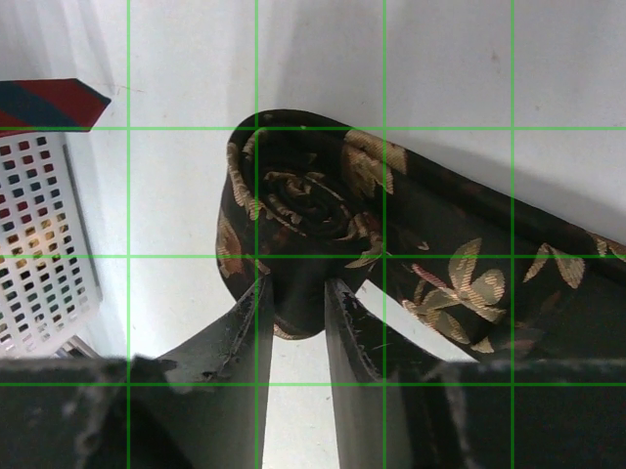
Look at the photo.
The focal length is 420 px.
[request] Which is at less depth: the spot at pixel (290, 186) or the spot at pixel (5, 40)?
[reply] spot at pixel (290, 186)
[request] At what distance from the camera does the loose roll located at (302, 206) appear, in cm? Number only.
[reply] 14.7
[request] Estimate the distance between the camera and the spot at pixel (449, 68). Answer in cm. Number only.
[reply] 13.9
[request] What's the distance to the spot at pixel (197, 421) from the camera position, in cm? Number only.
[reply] 5.1
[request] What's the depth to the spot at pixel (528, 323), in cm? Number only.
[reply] 13.5
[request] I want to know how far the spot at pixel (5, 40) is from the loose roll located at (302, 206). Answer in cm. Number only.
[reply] 34.2
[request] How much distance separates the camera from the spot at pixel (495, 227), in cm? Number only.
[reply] 14.0
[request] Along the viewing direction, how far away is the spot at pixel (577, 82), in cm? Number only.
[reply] 12.0
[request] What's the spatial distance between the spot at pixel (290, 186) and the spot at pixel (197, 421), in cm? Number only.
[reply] 11.1
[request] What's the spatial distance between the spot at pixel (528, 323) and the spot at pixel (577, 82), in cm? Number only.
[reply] 7.3
